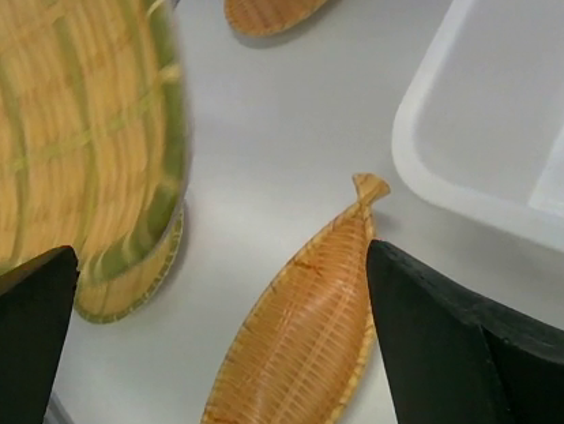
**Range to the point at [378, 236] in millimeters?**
That's 425mm.

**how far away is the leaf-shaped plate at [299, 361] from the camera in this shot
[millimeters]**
Looks like 410mm.

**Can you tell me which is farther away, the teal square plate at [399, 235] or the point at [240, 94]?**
I can't see the teal square plate here.

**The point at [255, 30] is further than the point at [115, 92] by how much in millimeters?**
The point at [255, 30] is farther by 406mm.

